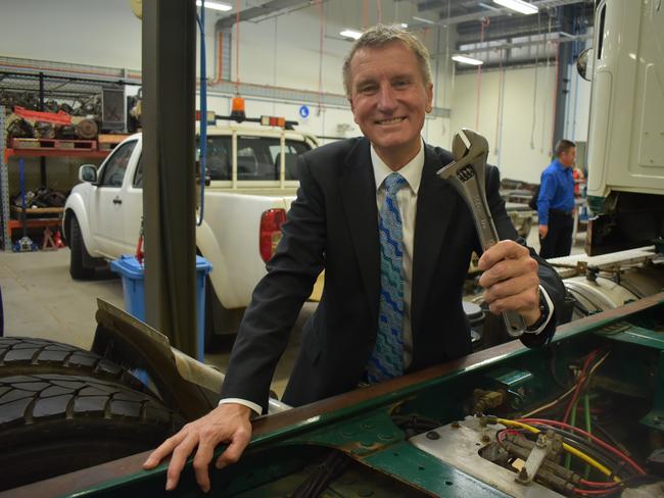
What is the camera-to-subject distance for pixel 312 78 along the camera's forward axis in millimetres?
15062

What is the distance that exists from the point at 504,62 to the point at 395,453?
1719cm

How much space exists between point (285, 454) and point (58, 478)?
18.3 inches

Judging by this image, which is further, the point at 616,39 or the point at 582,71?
the point at 582,71

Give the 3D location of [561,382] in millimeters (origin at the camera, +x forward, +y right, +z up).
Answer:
(1984, 806, -468)

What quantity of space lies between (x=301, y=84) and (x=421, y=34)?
4.37 m

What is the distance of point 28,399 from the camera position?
135 centimetres

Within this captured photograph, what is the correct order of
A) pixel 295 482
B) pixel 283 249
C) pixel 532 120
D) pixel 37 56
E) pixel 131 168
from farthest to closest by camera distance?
pixel 532 120
pixel 37 56
pixel 131 168
pixel 283 249
pixel 295 482

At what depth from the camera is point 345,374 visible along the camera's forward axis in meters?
1.76

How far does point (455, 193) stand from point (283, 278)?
1.85 feet

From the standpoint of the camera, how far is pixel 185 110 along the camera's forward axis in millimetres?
2674

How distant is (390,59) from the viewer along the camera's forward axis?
60.6 inches

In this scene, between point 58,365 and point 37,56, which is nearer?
point 58,365

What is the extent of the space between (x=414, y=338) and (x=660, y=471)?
0.79 metres

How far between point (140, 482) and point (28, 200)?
9.60m

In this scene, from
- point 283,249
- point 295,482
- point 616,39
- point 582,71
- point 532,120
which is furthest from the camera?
point 532,120

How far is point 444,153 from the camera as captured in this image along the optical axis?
1.78 m

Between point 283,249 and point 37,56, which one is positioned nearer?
point 283,249

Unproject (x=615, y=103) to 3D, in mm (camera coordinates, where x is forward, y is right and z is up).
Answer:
(3020, 1515, 778)

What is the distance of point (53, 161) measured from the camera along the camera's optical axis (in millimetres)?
10531

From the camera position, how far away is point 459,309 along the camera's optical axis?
6.07 ft

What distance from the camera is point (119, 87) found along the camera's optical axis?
9.89m

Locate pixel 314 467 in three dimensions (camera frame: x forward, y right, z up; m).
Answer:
(1.28, -0.04, -0.50)
